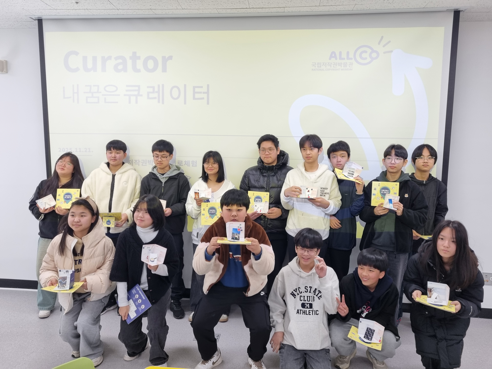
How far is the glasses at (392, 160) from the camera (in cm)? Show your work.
Endpoints: (384, 159), (403, 160)
True size ≈ 14.7 cm
Size in pixels = √((403 - 384)² + (160 - 159)²) = 19 px
Focal length ≈ 370 px
Distance from the camera = focal length × true size / size in pixels = 370 × 14.7 / 19 = 286.3 cm
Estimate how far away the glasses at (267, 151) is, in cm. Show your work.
Endpoints: (259, 150), (276, 149)
True size ≈ 14.0 cm
Size in pixels = √((276 - 259)² + (150 - 149)²) = 17 px
Distance from the camera = focal length × true size / size in pixels = 370 × 14.0 / 17 = 304.7 cm
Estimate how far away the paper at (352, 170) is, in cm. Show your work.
Endpoints: (344, 165), (360, 173)
True size ≈ 14.2 cm
Size in pixels = √((360 - 344)² + (173 - 165)²) = 18 px
Distance from the camera = focal length × true size / size in pixels = 370 × 14.2 / 18 = 291.9 cm
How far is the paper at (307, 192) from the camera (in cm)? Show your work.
Endpoints: (298, 196), (316, 196)
True size ≈ 14.9 cm
Size in pixels = 316 - 298 = 18 px
Distance from the camera = focal length × true size / size in pixels = 370 × 14.9 / 18 = 306.3 cm
